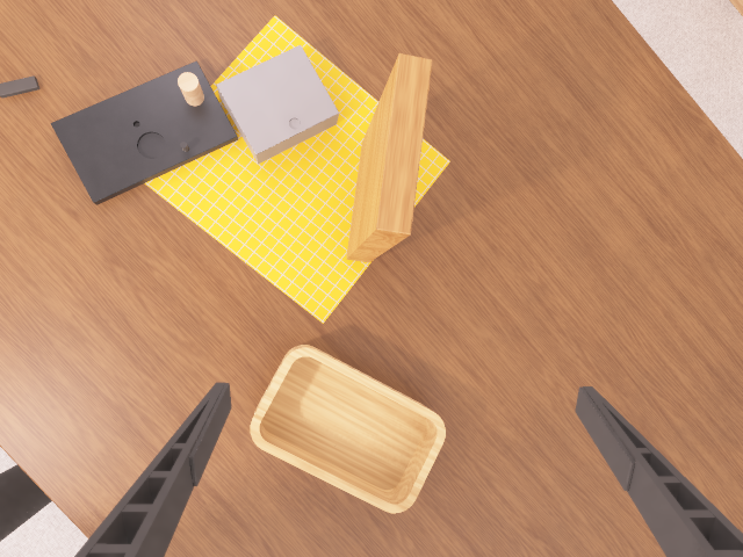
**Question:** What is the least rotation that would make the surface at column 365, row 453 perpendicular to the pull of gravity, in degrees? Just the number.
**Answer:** 0

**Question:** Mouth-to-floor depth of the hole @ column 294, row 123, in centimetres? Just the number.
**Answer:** 0.3

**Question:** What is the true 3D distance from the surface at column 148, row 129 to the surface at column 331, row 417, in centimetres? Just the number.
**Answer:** 37.2

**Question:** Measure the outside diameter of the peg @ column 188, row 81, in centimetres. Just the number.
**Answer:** 2.0

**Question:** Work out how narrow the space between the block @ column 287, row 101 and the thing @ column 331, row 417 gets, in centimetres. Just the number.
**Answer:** 21.0

